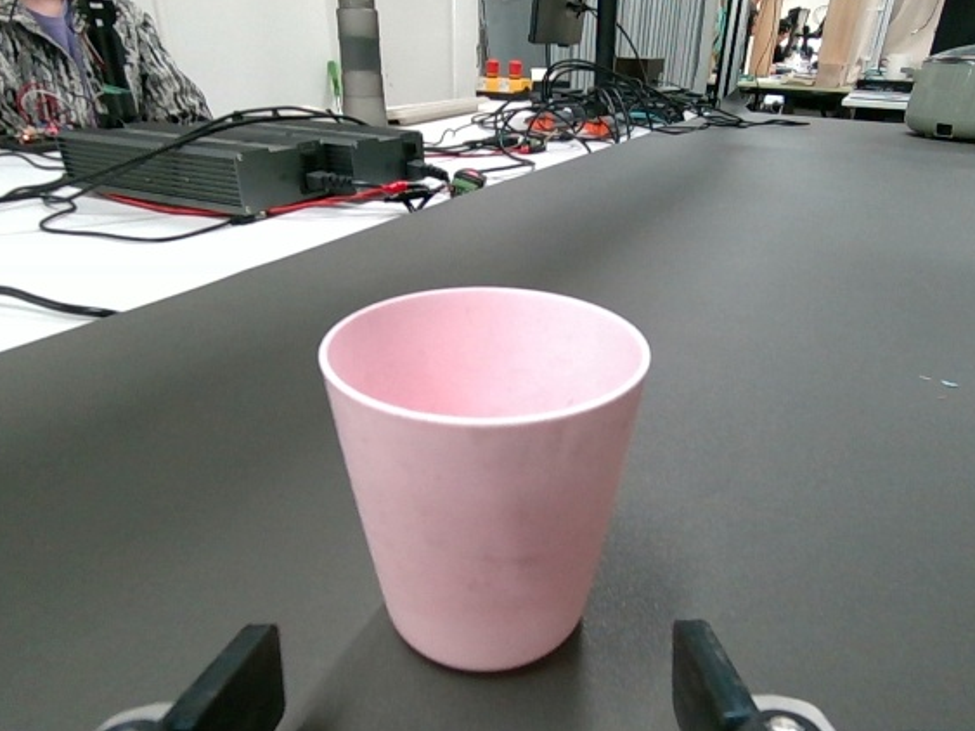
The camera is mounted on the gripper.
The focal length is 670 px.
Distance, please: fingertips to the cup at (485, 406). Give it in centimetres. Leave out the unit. 7.1
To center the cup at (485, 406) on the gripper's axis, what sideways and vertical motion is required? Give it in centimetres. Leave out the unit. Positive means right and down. -0.1, -6.2
